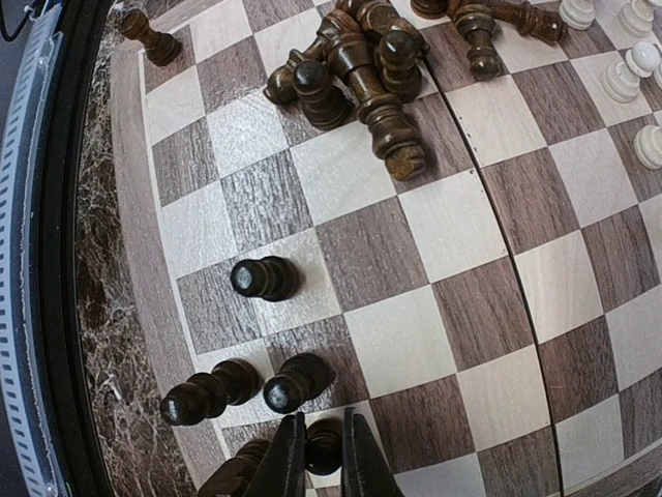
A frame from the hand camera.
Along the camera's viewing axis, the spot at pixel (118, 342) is 16.6 centimeters out.
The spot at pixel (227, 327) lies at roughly 12.5 centimeters from the camera.
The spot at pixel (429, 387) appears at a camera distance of 10.6 centimeters.
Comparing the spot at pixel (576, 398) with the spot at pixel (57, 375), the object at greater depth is the spot at pixel (57, 375).
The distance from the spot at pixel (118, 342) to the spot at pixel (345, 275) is 13.5 centimeters.
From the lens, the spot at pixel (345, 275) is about 11.6 centimeters away.
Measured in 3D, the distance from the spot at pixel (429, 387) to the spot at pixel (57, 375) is 22.4 centimeters.
